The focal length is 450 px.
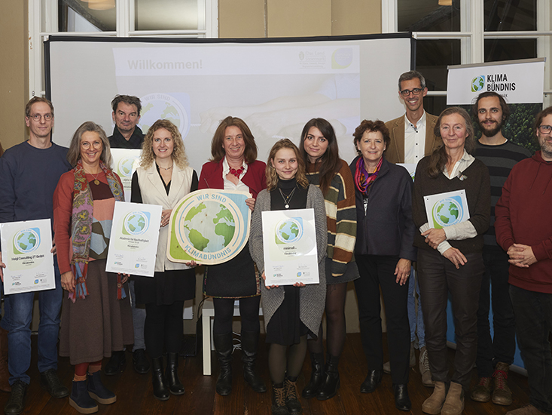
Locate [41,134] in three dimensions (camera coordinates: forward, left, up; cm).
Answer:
(292, 158, 49)

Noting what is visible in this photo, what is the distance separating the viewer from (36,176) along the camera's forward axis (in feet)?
9.46

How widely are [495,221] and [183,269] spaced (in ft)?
6.57

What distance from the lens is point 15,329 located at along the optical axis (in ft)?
9.46

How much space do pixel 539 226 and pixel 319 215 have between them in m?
1.26

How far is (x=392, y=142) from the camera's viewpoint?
363 centimetres

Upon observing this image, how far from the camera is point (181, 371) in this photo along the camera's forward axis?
344 cm

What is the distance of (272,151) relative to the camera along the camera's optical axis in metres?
2.78

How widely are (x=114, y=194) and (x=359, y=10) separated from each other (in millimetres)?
3063

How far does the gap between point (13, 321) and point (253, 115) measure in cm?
258

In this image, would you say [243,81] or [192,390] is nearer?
[192,390]

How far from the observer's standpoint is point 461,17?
15.4 ft

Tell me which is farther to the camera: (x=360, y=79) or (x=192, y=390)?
(x=360, y=79)

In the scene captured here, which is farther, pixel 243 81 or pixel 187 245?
pixel 243 81

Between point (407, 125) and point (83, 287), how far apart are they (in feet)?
8.67

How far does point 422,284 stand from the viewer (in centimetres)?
291

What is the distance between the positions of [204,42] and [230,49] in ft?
0.79

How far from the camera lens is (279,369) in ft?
9.10

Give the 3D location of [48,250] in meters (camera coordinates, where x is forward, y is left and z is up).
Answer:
(2.78, 1.45, -0.27)

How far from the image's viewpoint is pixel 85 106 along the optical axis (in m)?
4.01

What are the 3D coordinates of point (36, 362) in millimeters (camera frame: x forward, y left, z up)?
(3561, 1960, -1268)
